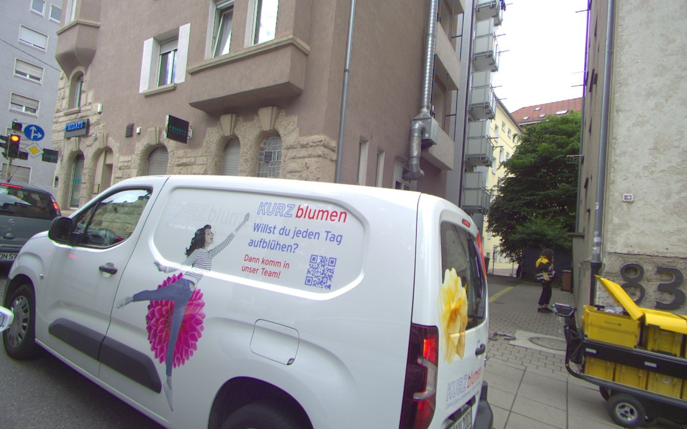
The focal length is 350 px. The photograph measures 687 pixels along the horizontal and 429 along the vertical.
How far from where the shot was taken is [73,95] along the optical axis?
15.1m

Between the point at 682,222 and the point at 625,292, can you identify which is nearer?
the point at 625,292

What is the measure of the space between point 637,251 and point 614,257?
0.26 m

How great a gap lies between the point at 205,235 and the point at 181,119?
975cm

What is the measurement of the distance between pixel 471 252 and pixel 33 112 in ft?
128

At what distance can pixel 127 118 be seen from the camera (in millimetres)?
12283

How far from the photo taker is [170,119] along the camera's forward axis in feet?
32.0

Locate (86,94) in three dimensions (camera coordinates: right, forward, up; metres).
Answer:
(-10.35, 14.13, 5.01)

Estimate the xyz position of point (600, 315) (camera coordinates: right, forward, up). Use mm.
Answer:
(2776, 3844, -957)

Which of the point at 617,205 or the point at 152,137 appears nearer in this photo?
the point at 617,205

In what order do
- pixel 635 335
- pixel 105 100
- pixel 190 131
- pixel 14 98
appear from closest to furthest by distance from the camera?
pixel 635 335
pixel 190 131
pixel 105 100
pixel 14 98

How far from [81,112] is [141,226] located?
15.5 meters

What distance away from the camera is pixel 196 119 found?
10.2 metres

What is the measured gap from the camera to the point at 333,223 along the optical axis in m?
1.78

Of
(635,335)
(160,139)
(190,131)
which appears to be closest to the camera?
(635,335)

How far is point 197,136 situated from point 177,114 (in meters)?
1.35

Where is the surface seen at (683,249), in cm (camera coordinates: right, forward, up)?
(428, 447, -31)

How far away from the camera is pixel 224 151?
32.2 ft

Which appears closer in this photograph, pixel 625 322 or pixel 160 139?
pixel 625 322

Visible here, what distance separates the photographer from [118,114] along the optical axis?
12.6 metres

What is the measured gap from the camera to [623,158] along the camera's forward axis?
191 inches

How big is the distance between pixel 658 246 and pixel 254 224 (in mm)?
5275

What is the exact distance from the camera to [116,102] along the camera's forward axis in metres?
12.8
